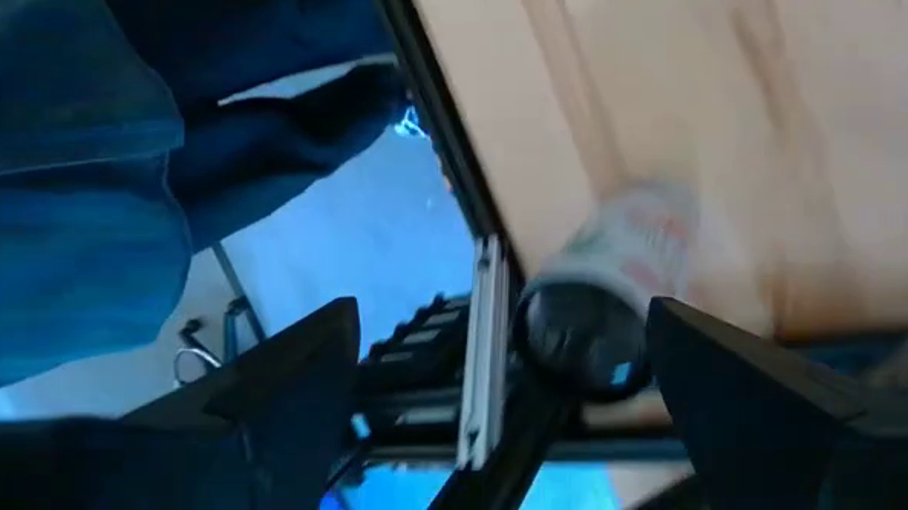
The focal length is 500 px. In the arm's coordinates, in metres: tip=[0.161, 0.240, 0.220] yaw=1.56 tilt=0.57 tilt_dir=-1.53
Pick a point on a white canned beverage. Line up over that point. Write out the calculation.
White canned beverage: pixel (613, 288)
Spot straight below the gripper: (695, 144)
Offset right in the image: about 0.003 m
Offset up in the image: about -0.022 m
Image right, in the arm's axes = (cos(yaw), sin(yaw)) = (cos(1.56), sin(1.56)) = (0.011, 1.000)
Image up, in the arm's axes = (-sin(yaw), cos(yaw)) = (-1.000, 0.011)
Move = offset right * image right + offset up * image up = 0.003 * (0.011, 1.000) + (-0.022) * (-1.000, 0.011) = (0.022, 0.003) m
New position = tip + move = (0.161, 0.240) + (0.022, 0.003) = (0.183, 0.243) m
Length of the move = sqrt(0.022^2 + 0.003^2) = 0.022 m
Already lined up (within 0.02 m)? 0.022 >= 0.02, so no
